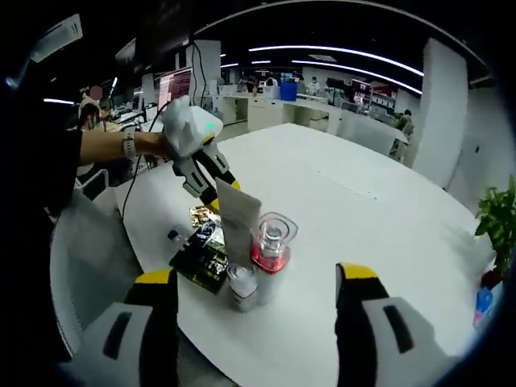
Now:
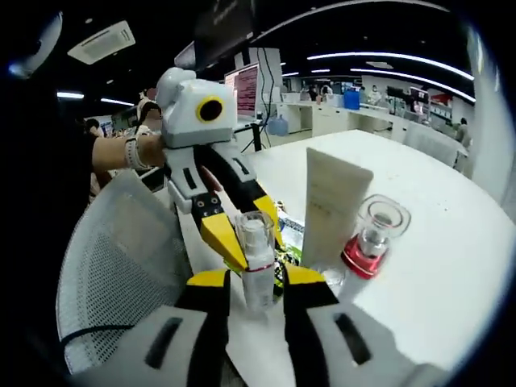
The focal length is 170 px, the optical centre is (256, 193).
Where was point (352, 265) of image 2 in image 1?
[258, 264]
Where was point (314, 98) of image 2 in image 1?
[250, 90]
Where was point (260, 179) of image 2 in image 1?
hidden
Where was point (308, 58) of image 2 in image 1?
[249, 50]
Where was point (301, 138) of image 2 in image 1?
[236, 129]
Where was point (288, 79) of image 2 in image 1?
[227, 70]
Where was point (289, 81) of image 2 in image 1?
[228, 72]
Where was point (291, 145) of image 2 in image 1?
[221, 144]
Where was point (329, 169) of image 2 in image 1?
[231, 196]
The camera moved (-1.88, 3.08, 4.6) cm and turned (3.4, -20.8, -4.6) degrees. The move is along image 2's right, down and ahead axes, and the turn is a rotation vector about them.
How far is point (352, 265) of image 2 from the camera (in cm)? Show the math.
Match in image 1: (258, 264)
Lens distortion: too large to triangulate
Depth ≈ 10.4 cm
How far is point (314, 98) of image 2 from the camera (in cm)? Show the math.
Match in image 1: (250, 90)
Lens distortion: too large to triangulate
Depth ≈ 360.3 cm
